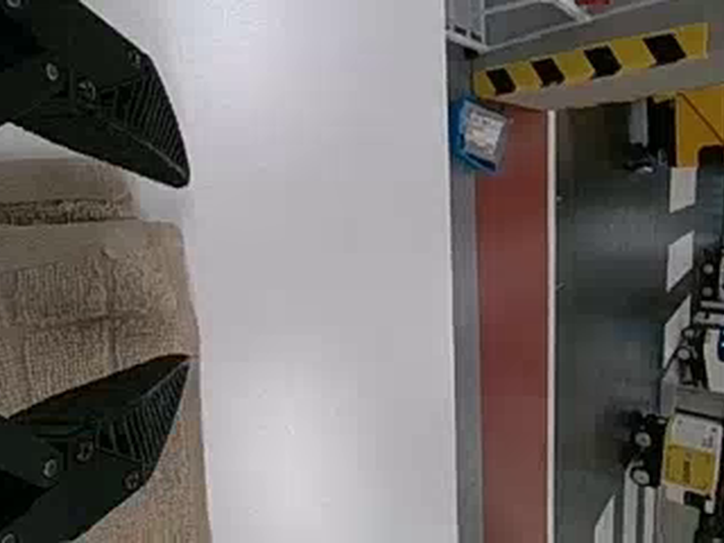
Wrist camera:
<question>The point at (x=512, y=480) is further than the point at (x=229, y=338) by how much? Reply in plain English.</question>
<answer>The distance from the camera to the point at (x=512, y=480) exceeds that to the point at (x=229, y=338) by 7.9 feet.</answer>
<question>How far off is the point at (x=557, y=356) from whoever took this picture? Reply in plain English.</question>
<answer>The z-distance from the camera to the point at (x=557, y=356) is 10.0 feet.</answer>
<question>How far into the scene is the point at (x=562, y=315), counting from the camera? Reply in plain English.</question>
<answer>In camera coordinates, the point at (x=562, y=315) has a depth of 10.1 feet.</answer>
<question>Give the depth of the point at (x=496, y=496) relative to the camera. Reply in plain English.</question>
<answer>The range from the camera to the point at (x=496, y=496) is 8.3 feet.</answer>
<question>depth of the point at (x=573, y=415)
Reply in plain English.</question>
<answer>In camera coordinates, the point at (x=573, y=415) has a depth of 11.0 feet.</answer>
